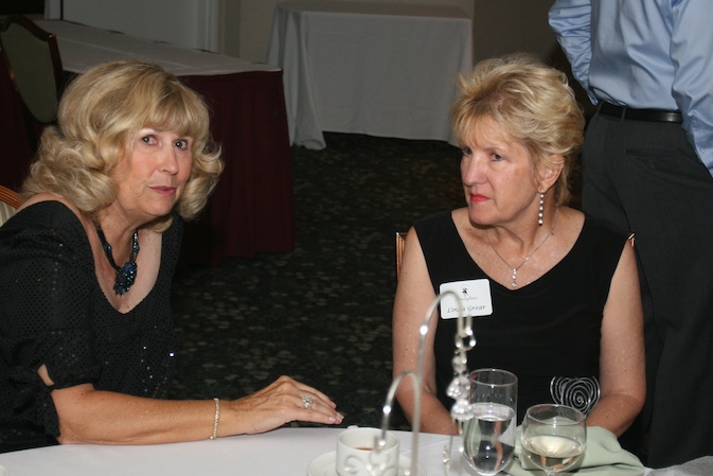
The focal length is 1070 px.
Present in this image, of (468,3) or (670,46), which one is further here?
(468,3)

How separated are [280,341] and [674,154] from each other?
5.31 feet

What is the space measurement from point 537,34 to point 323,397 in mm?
6576

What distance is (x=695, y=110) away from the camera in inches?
106

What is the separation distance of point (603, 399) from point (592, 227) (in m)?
0.34

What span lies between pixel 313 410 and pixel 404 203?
13.2 ft

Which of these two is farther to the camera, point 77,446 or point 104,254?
point 104,254

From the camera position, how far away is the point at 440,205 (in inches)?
225

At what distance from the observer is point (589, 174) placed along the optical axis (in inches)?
121

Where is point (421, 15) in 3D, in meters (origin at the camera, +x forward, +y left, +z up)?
(6.86, -0.41, 1.43)

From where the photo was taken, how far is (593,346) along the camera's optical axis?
2.13m

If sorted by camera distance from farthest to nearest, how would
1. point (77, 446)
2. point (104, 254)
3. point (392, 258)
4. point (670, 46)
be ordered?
1. point (392, 258)
2. point (670, 46)
3. point (104, 254)
4. point (77, 446)

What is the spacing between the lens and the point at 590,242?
2.14 m

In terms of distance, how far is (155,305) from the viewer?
6.65 ft

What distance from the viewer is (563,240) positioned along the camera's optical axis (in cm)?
216

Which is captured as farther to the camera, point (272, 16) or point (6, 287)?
point (272, 16)

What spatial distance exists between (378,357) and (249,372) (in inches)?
18.2

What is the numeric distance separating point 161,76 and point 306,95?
4.83m

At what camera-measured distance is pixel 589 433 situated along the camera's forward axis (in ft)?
5.09

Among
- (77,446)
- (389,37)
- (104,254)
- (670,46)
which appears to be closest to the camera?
(77,446)

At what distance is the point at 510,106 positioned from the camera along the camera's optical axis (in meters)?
2.03

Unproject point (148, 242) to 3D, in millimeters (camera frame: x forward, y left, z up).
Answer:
(2093, 404, -8)

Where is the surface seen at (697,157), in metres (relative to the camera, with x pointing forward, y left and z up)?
(2.81, -0.90, 0.21)
